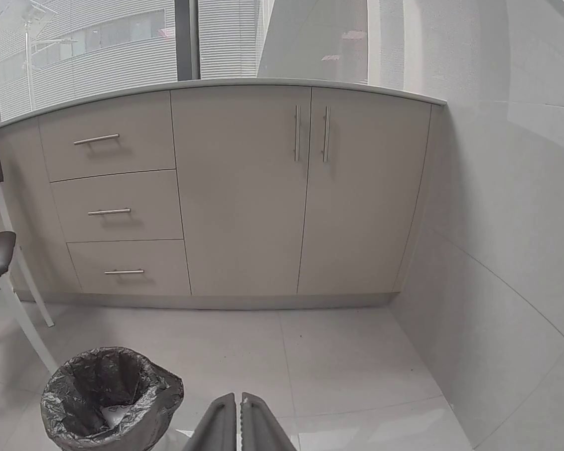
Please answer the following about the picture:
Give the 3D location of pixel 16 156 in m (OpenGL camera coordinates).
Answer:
(-0.860, 0.272, -0.574)

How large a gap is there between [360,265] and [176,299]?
696 millimetres

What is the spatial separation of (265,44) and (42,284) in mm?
1403

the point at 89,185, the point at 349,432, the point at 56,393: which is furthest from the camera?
the point at 89,185

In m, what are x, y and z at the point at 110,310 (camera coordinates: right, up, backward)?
(-0.700, -0.340, -0.876)

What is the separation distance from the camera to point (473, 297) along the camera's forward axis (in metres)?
0.606

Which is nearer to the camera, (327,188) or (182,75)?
(327,188)

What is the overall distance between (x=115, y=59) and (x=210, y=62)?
436mm

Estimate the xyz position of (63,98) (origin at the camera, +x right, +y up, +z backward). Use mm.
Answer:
(-1025, 670, -931)

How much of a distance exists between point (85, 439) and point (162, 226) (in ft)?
2.008

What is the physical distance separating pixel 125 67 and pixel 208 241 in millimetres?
912

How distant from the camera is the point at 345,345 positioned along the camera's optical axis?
2.738 ft

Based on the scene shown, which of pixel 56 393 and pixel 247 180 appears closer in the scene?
pixel 56 393

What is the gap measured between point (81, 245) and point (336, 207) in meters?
0.864

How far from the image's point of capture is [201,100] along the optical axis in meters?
0.638

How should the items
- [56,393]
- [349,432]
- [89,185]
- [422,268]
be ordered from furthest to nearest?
[422,268]
[89,185]
[349,432]
[56,393]

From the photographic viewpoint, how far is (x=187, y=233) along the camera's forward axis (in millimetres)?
769

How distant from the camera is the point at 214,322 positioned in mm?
887

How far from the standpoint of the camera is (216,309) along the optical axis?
957mm

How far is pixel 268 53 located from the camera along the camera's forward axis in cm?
104.9

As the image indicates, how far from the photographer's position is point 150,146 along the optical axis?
2.159 ft

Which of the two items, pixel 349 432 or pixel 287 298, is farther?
pixel 287 298

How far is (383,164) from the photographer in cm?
76.4
